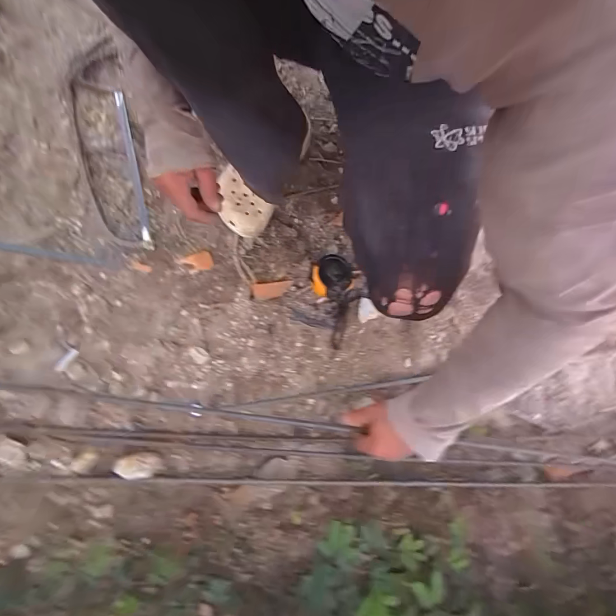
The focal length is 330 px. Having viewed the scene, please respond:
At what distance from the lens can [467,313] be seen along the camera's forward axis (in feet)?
2.275

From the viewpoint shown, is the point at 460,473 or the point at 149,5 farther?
the point at 460,473

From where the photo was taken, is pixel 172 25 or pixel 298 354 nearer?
pixel 172 25

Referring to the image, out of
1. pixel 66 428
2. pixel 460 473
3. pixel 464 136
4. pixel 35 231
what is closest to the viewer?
pixel 464 136

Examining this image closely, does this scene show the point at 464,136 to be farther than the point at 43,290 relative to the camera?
No

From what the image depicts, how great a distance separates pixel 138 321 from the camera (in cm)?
53.9

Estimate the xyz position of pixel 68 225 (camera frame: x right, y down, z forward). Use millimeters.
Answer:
(-388, -134, 544)

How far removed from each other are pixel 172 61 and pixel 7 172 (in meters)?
0.411

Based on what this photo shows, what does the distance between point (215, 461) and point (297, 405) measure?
0.159m

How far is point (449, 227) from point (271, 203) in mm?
314

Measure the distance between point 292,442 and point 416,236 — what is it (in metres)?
0.403

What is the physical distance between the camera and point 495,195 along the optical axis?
23.8 cm

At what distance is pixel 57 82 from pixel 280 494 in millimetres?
791

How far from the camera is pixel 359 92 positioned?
0.382 meters

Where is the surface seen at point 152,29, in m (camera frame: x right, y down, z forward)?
(-0.141, -0.254, 0.303)

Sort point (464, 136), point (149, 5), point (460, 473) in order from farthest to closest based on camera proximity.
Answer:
point (460, 473) → point (464, 136) → point (149, 5)

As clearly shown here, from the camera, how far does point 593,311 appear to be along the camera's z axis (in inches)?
10.39

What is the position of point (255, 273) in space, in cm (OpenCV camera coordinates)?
(-9.6, -6.4, 60.5)

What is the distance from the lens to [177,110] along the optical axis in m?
0.393

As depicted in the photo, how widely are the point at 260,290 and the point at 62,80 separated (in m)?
0.493

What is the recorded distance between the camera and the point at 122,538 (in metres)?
0.475

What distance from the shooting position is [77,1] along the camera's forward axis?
610 mm

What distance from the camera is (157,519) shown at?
1.687 ft
